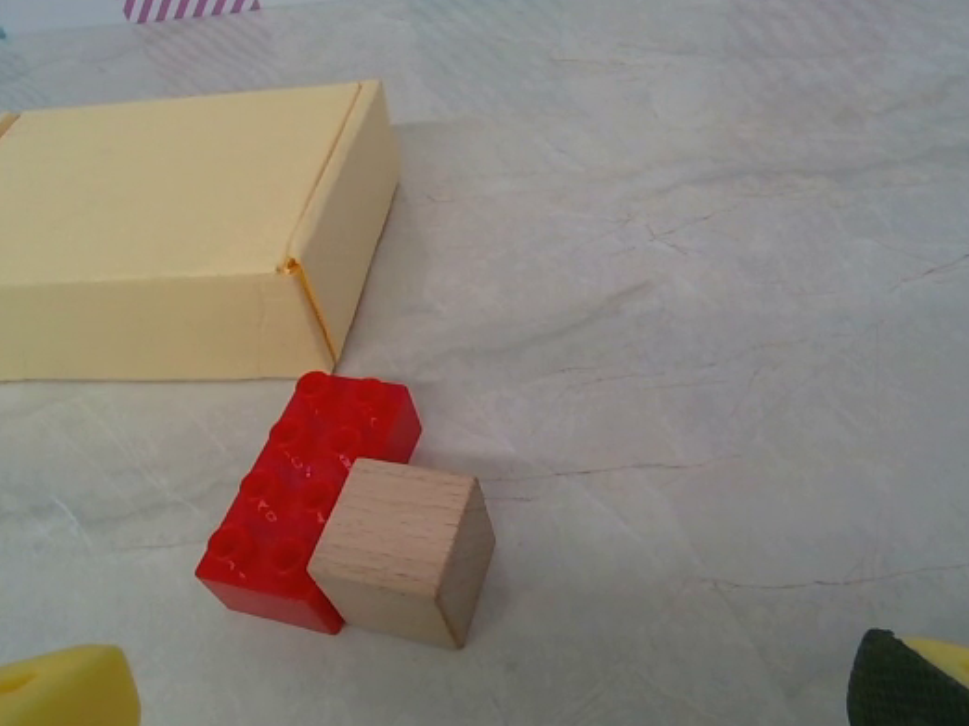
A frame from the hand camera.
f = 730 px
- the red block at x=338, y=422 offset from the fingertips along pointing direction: 9.9 cm
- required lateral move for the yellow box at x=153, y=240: Left
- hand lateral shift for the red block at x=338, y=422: 4.0 cm to the left
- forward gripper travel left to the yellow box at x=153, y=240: 14.7 cm
